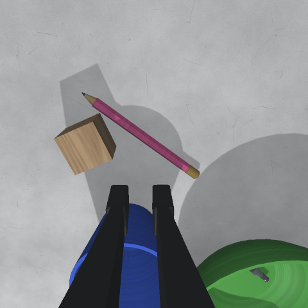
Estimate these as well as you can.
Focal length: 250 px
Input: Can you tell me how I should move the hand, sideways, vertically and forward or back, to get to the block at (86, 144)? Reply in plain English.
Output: 4cm to the left, 0cm up and 8cm forward to reach the block at (86, 144).
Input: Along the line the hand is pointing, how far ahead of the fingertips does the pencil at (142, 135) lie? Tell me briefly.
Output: 10cm ahead.
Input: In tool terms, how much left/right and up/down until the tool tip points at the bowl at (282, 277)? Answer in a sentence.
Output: Shift 16cm to the right and 17cm down.
